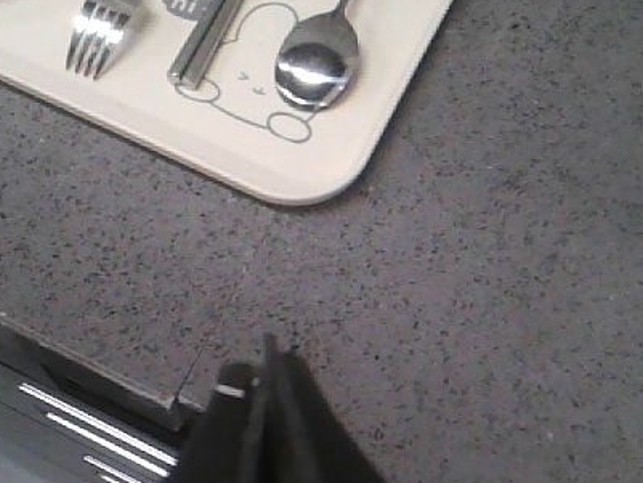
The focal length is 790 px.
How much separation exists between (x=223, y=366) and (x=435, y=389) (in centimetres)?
7.9

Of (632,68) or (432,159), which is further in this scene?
(632,68)

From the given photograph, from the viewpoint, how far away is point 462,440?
0.29 meters

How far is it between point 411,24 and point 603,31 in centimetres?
9.1

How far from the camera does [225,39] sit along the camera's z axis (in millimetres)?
367

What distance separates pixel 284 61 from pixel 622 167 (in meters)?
0.15

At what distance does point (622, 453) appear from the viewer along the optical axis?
0.30m

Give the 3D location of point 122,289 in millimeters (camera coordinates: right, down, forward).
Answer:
(-78, 19, 307)

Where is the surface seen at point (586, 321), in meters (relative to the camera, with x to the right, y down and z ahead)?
(0.102, 0.031, 0.319)

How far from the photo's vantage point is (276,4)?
0.38m

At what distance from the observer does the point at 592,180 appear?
349 mm

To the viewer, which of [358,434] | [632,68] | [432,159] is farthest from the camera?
[632,68]

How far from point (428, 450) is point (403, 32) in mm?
192

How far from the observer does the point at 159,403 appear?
291 mm

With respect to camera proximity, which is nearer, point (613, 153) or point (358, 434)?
point (358, 434)

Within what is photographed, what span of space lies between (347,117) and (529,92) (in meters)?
0.09

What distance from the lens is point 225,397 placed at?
0.10m

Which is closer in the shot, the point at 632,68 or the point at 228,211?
the point at 228,211

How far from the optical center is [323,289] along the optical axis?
1.035ft

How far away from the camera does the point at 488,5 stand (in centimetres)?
39.0

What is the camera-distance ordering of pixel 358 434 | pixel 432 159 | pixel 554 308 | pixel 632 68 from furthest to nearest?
pixel 632 68
pixel 432 159
pixel 554 308
pixel 358 434

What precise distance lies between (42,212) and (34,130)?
1.66 inches

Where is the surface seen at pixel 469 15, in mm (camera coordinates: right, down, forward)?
(71, -109, 386)
